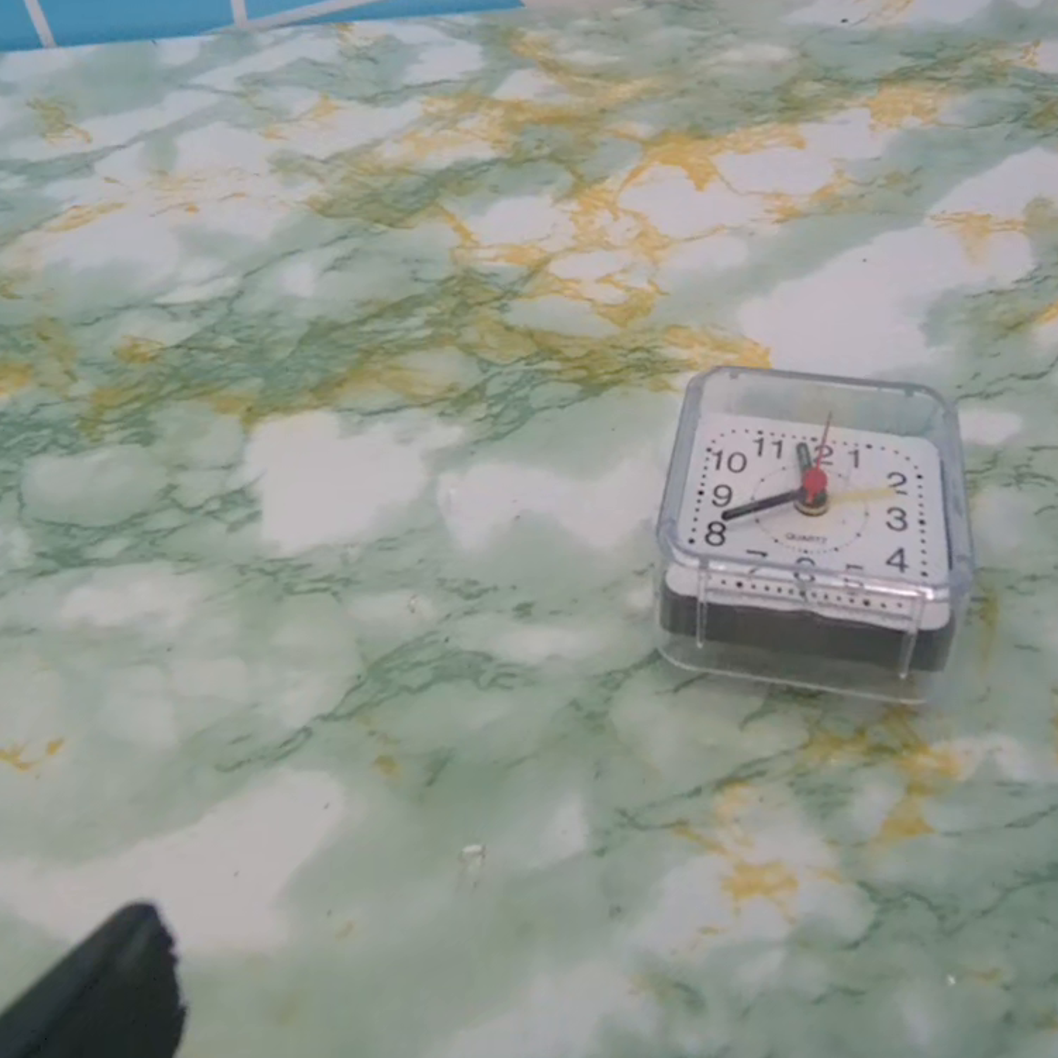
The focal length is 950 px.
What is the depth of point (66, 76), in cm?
36.0
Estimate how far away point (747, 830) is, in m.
0.176
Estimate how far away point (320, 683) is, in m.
0.197
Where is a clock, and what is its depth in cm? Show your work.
Location: (813, 503)
Edge pixels: (661, 504), (971, 553)
Apparent size = √((971 - 661)² + (553 - 504)²) = 314 px
Physical size ≈ 5.9 cm
Distance from the camera = focal length · physical size / apparent size = 950 · 5.9 / 314 = 17.9 cm
